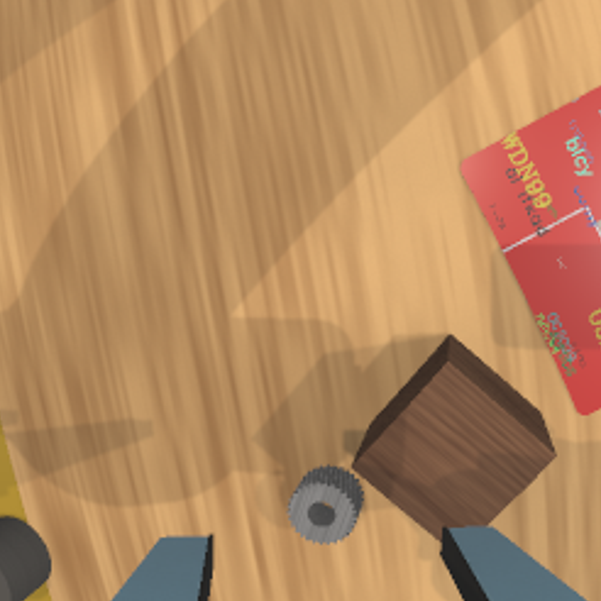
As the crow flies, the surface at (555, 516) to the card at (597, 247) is 9 centimeters.
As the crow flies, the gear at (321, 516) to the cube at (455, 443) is 6 centimeters.
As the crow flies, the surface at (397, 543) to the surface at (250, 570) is 5 centimeters.
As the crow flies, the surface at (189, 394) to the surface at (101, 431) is 4 centimeters.
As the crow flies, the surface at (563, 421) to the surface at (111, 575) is 18 centimeters.
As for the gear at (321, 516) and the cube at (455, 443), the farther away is the gear.
